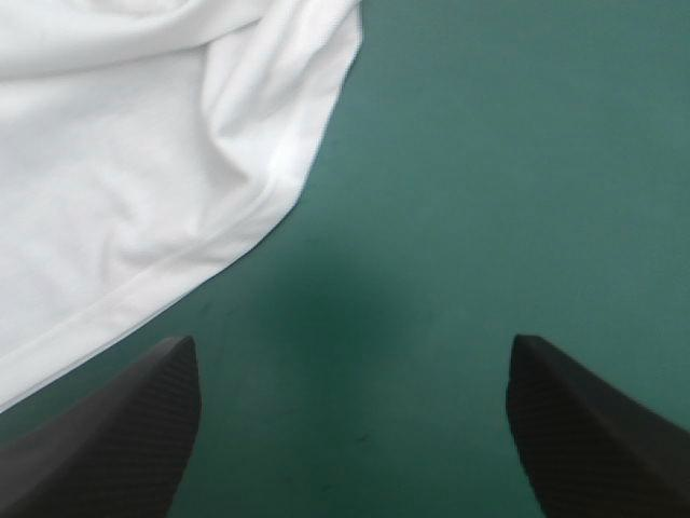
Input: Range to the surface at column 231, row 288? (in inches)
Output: 10.8in
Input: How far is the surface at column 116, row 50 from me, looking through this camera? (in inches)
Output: 10.9in
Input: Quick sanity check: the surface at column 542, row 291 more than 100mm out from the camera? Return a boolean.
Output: true
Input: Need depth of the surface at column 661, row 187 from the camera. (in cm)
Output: 29.4cm
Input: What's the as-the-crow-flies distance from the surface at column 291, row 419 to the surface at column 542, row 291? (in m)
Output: 0.148m
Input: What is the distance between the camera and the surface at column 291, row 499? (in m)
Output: 0.270m
